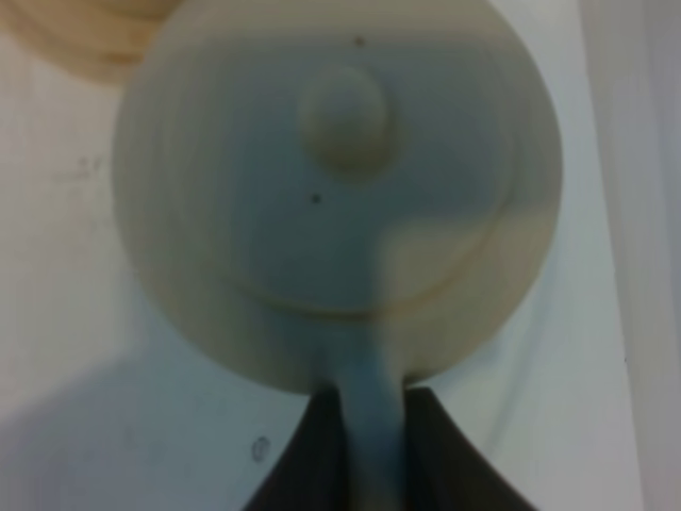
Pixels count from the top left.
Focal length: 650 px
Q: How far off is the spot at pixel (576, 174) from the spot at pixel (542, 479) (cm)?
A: Estimated: 13.6 centimeters.
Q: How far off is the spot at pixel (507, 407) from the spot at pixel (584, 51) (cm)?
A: Estimated: 16.2 centimeters.
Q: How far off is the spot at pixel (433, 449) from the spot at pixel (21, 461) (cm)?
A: Estimated: 11.2 centimeters.
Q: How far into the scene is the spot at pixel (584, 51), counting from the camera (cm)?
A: The camera is 29.4 centimeters from the spot at pixel (584, 51).
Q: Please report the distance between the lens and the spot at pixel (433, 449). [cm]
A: I'd estimate 9.2 centimeters.
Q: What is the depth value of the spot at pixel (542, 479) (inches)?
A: 11.2 inches.
